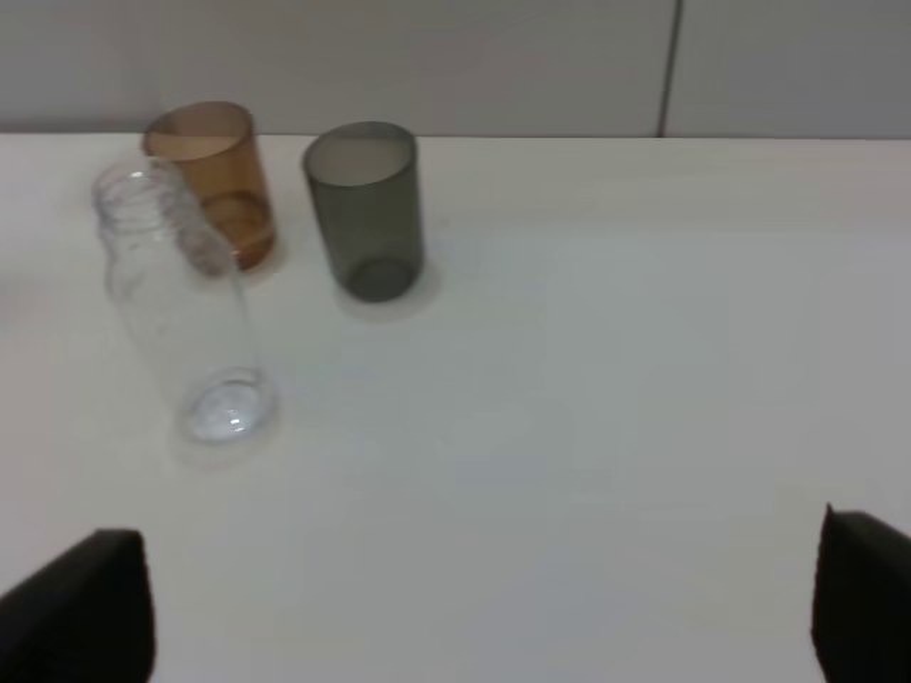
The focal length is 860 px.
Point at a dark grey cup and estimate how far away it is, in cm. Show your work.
Location: (366, 207)
Edges: (357, 123), (370, 302)
Span in pixels = √((370 − 357)² + (302 − 123)²) = 179 px
Actual span ≈ 11.2 cm
Depth = focal length × actual span ÷ span in pixels = 860 × 11.2 ÷ 179 = 53.8 cm
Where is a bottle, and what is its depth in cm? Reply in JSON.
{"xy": [184, 320], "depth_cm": 41.5}
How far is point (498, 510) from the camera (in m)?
0.435
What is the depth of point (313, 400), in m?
0.494
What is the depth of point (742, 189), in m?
0.614
